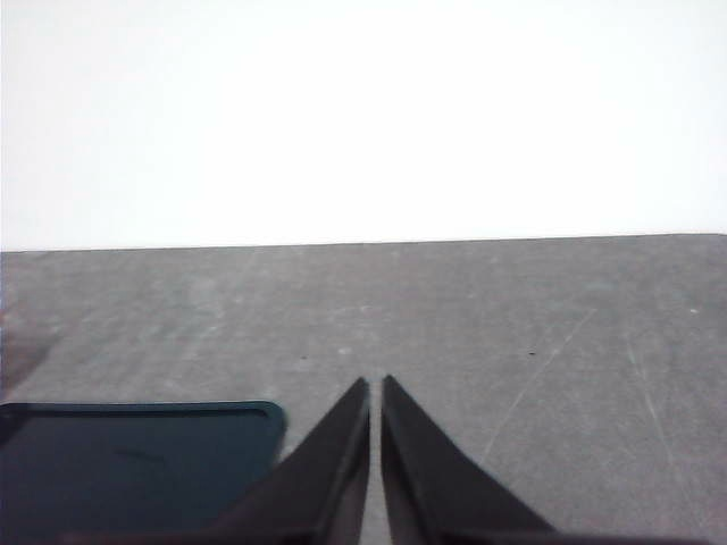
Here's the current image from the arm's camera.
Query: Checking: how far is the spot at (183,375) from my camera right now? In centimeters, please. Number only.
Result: 48.6
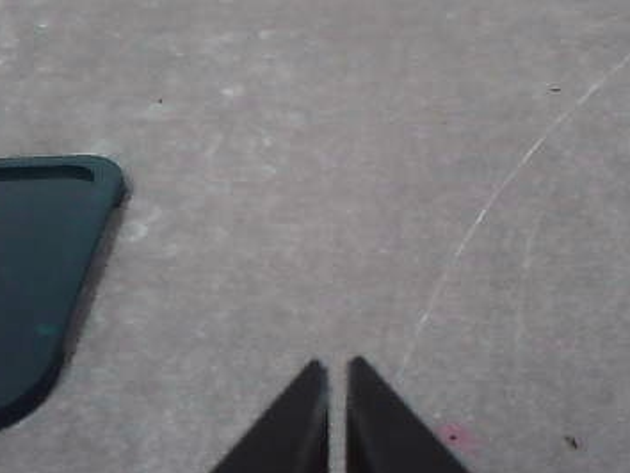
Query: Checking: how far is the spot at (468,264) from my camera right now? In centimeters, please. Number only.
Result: 32.5
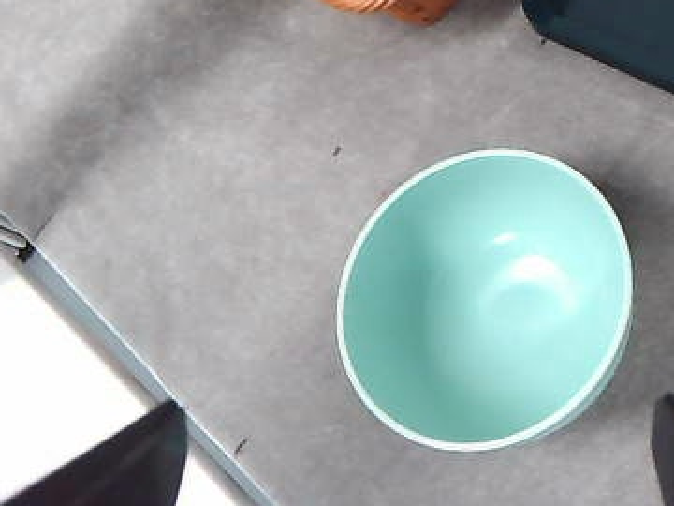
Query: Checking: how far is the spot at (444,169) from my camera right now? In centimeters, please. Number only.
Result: 34.7
